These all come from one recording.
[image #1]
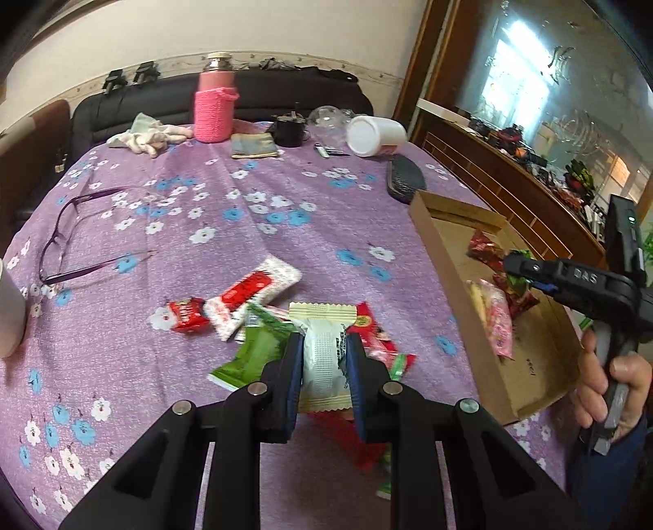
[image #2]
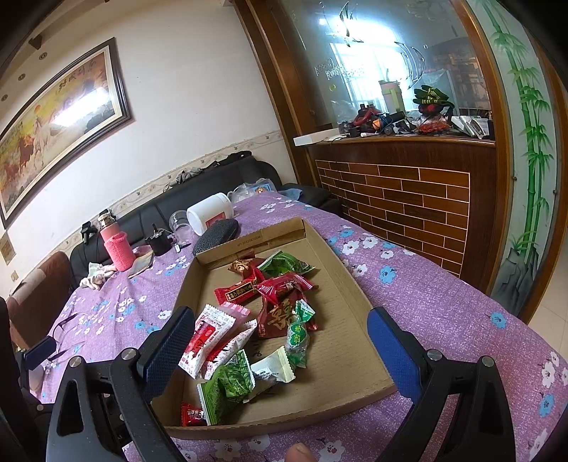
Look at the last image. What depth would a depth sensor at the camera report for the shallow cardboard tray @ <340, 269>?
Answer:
0.237 m, roughly.
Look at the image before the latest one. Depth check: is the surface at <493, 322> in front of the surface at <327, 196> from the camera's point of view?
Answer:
Yes.
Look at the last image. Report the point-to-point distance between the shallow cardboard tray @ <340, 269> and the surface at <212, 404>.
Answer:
I get 0.188 m.
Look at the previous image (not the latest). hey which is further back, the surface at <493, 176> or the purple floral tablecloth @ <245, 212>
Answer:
The surface at <493, 176>, by depth.
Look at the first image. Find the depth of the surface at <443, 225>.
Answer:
Looks like 0.341 m.
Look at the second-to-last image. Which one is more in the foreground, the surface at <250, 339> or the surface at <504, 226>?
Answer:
Pretty sure it's the surface at <250, 339>.
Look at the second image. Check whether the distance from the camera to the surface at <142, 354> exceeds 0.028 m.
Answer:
Yes.
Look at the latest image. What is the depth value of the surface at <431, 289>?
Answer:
About 0.181 m from the camera.
